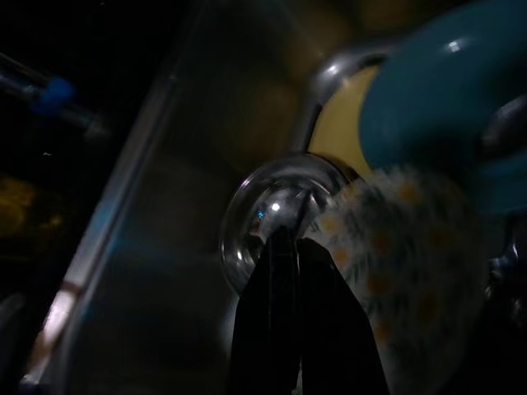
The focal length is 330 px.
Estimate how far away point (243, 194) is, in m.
0.41
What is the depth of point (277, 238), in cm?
9.4
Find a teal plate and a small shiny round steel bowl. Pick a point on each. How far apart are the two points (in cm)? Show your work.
Teal plate: at (434, 96), depth ≈ 34.1 cm
Small shiny round steel bowl: at (291, 188), depth ≈ 38.6 cm
Gap in the image plane ≈ 17.1 cm
Depth gap = 38.6 − 34.1 = 4.5 cm
Distance = √(gap in the image plane² + depth gap²) = √(17.1² + 4.5²) = 17.7 cm
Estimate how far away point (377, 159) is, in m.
0.34
